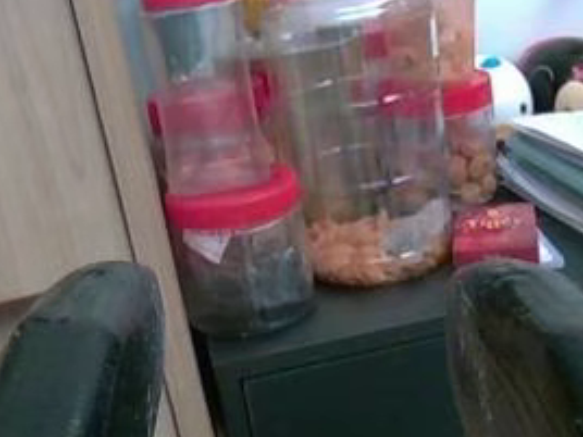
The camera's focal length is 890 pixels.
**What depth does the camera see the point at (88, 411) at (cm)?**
6.6 cm

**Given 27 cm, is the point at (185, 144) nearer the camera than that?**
no

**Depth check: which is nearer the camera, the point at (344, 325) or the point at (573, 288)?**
the point at (573, 288)

